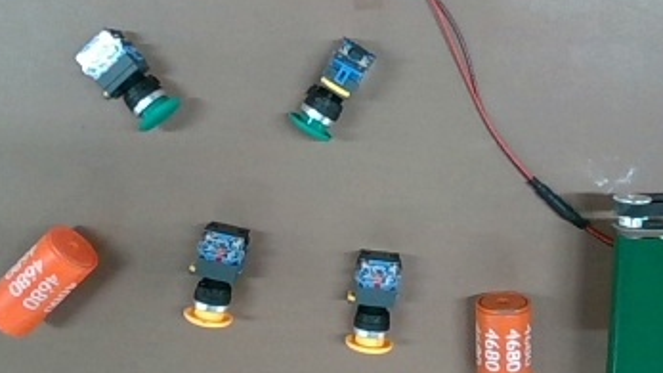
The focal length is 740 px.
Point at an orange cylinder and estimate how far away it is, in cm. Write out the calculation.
Position in the image: (60, 261)
Edge pixels: (18, 260), (60, 302)
Size in the image = sqrt((60 - 18)^2 + (302 - 260)^2) = 59 px
Actual size ≈ 4.5 cm
Distance from the camera = focal length * actual size / size in the image = 740 * 4.5 / 59 = 56.4 cm
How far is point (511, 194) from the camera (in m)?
0.612
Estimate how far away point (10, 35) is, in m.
0.583
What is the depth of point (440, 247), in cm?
61.7
